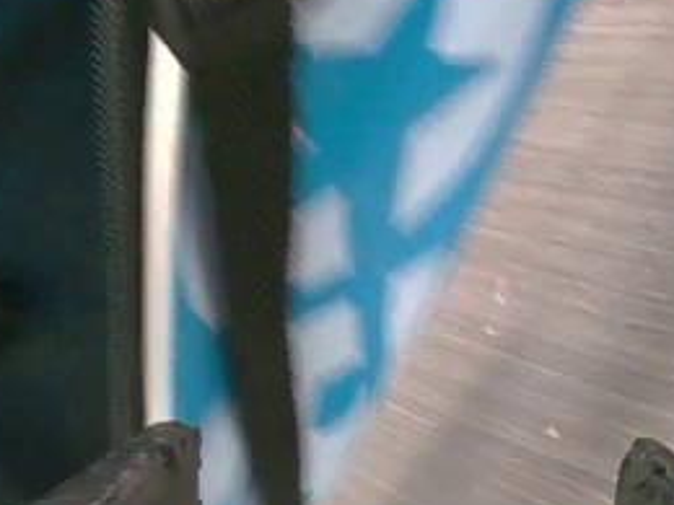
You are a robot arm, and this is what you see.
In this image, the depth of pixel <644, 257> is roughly 37 cm.
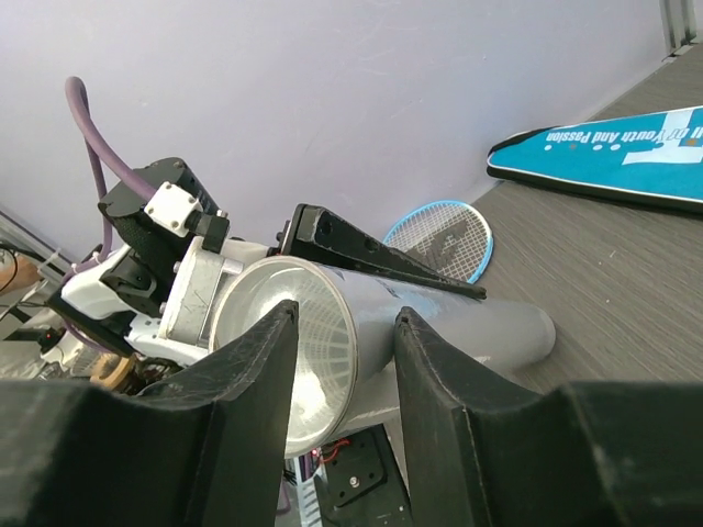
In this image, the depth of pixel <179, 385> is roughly 8 cm.
